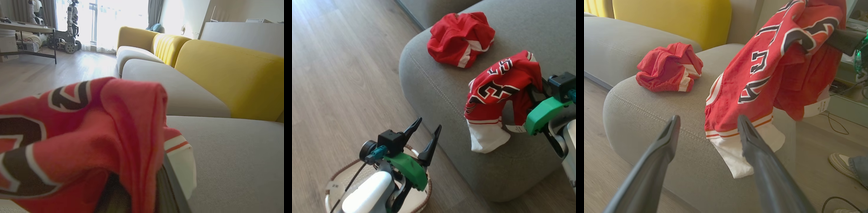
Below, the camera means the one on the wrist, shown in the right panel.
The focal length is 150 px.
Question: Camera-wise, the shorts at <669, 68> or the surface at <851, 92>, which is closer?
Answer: the shorts at <669, 68>

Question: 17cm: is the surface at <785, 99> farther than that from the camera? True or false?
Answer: true

